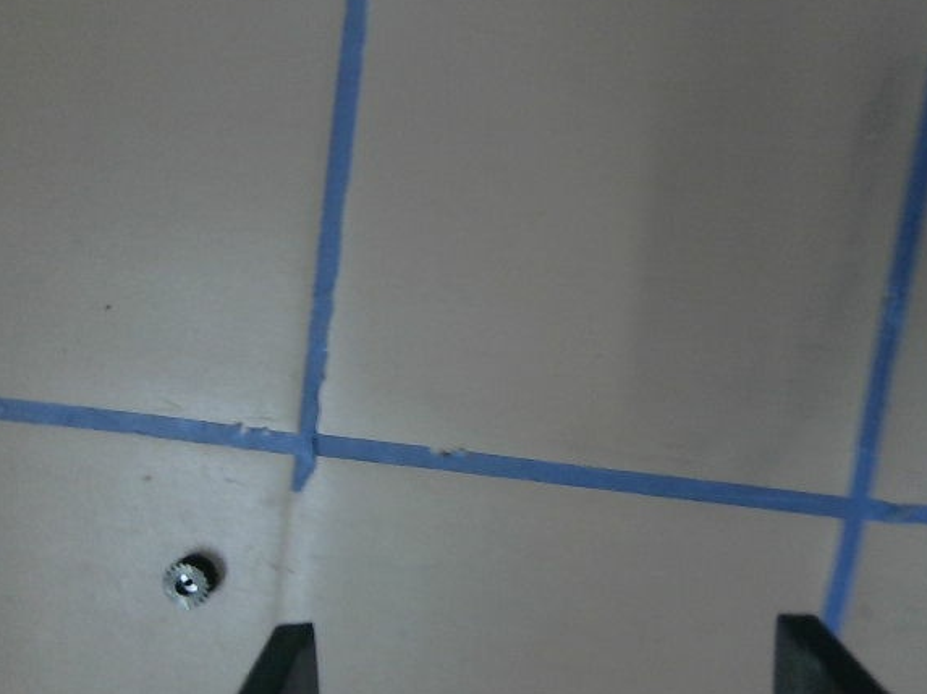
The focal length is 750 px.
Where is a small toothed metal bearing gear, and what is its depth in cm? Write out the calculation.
Location: (193, 578)
Edges: (175, 601), (206, 557)
Size in pixels = sqrt((206 - 175)^2 + (601 - 557)^2) = 54 px
Actual size: about 2.6 cm
Depth = focal length * actual size / size in pixels = 750 * 2.6 / 54 = 36.1 cm
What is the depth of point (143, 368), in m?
0.334
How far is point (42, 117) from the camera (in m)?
0.321
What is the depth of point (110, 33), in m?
0.315
